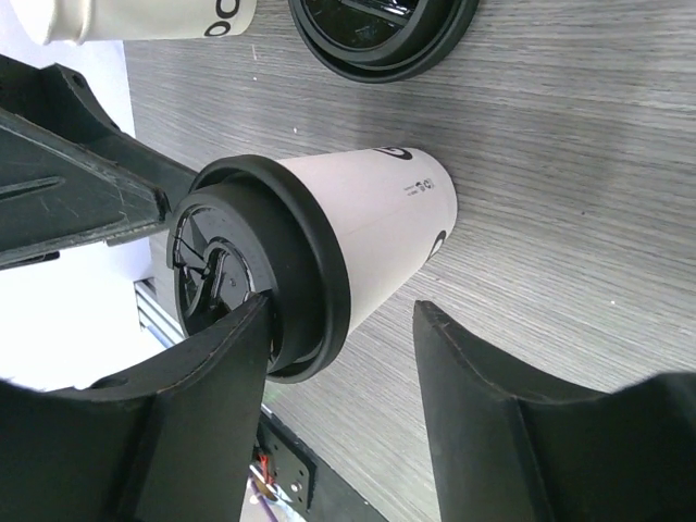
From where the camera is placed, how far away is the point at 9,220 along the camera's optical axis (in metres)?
0.15

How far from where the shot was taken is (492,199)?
0.21 m

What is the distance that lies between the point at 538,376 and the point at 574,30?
5.95 inches

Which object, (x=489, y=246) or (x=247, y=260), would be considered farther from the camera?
(x=489, y=246)

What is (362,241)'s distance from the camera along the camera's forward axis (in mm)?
148

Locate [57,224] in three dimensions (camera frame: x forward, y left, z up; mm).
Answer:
(153, 106, 13)

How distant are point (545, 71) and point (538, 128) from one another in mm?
23

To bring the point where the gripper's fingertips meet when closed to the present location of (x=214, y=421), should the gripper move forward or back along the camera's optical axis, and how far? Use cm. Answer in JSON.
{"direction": "back", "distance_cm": 6.1}

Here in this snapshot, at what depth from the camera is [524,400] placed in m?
0.06

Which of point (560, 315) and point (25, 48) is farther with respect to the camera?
point (25, 48)

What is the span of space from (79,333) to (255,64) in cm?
51.0

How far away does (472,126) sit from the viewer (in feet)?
0.68

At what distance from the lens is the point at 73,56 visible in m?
0.47

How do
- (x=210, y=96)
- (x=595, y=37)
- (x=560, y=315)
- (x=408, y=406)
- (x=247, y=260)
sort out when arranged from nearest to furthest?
1. (x=247, y=260)
2. (x=595, y=37)
3. (x=560, y=315)
4. (x=408, y=406)
5. (x=210, y=96)

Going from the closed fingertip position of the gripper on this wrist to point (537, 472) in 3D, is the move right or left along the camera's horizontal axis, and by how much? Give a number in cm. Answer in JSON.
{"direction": "right", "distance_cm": 2.9}

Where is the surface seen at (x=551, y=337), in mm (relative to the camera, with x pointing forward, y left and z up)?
(206, -99, -38)

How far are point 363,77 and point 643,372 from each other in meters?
0.18

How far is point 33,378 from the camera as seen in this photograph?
0.59 metres

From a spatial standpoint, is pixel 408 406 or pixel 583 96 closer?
pixel 583 96

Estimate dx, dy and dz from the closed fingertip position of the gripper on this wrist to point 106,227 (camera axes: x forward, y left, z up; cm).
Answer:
(0.4, 8.6, 3.0)

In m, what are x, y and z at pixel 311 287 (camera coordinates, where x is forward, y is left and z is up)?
(0.135, 0.012, -0.009)

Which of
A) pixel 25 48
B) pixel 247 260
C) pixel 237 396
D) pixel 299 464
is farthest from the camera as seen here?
pixel 25 48

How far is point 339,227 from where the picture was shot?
141mm

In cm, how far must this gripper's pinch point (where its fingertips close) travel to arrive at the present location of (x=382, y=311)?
13.9

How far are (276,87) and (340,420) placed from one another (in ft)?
0.86

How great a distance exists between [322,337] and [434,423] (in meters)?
0.05

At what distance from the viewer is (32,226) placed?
152mm
